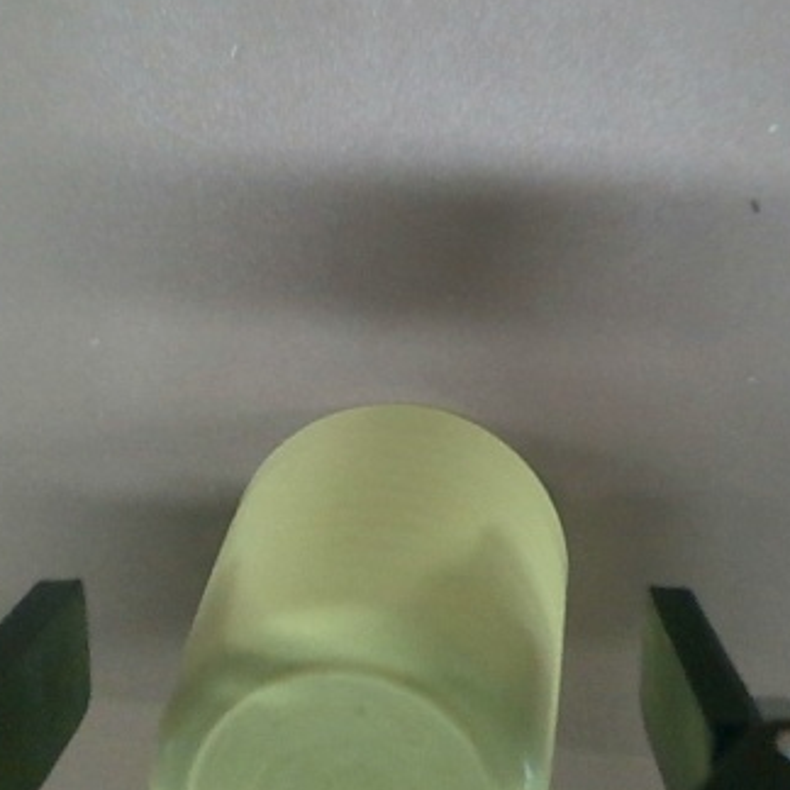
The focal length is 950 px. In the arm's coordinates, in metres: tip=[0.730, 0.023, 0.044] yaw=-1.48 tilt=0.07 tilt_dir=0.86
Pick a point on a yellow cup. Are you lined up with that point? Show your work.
Yellow cup: pixel (364, 703)
Spot straight below the gripper: (375, 610)
Gap right in the picture ≈ 0.003 m
Gap up in the picture ≈ 0.006 m (measured in the arm's xy plane; from this camera angle, the point appears below the landing spot)
Picture right, in the arm's axes = (cos(yaw), sin(yaw)) = (cos(-1.48), sin(-1.48)) = (0.091, -0.996)
Picture up, in the arm's axes = (-sin(yaw), cos(yaw)) = (0.996, 0.091)
Move = gap right · picture right + gap up · picture up = 0.003 · (0.091, -0.996) + 0.006 · (0.996, 0.091) = (0.006, -0.002) m
Target = tip + move = (0.730, 0.023) + (0.006, -0.002) = (0.736, 0.021) m
Length of the move = √(0.006² + (-0.002)²) = 0.006 m
Lined up (within 0.02 m)? 0.006 < 0.02, so yes
